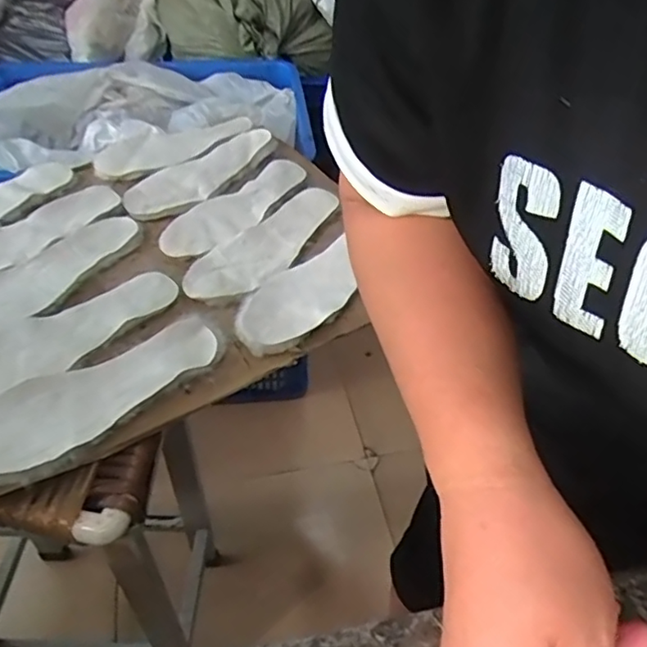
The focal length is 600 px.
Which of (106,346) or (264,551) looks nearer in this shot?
(106,346)

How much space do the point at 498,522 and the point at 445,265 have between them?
138mm

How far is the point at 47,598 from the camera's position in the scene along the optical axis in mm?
1037

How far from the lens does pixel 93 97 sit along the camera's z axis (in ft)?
3.386

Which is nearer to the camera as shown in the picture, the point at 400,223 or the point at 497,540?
the point at 497,540

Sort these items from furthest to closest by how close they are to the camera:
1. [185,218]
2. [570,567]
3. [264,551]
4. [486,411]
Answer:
1. [264,551]
2. [185,218]
3. [486,411]
4. [570,567]

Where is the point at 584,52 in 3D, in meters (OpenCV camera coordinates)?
(0.088, -0.091, 0.201)

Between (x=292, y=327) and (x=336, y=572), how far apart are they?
637 millimetres

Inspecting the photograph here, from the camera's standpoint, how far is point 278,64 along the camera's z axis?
122.0 cm

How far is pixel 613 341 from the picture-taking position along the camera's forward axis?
25.8 cm

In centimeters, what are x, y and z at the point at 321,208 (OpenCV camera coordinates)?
(-0.3, -15.5, 80.3)

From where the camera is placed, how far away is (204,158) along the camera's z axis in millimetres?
886

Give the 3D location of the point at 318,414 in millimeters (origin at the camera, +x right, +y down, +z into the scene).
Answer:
(-12, 206, 1344)

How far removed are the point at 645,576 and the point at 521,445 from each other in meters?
0.123

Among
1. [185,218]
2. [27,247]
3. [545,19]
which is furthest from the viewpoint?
[185,218]

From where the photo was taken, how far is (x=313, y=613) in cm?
103.2

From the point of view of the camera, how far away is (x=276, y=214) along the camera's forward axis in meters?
0.797

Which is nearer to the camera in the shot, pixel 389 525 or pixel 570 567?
pixel 570 567

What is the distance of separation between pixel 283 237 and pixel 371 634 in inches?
21.59

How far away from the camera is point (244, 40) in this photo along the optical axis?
1225 millimetres

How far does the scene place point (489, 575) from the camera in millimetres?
226

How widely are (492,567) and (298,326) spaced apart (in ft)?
1.446

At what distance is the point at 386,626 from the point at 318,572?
0.868 m
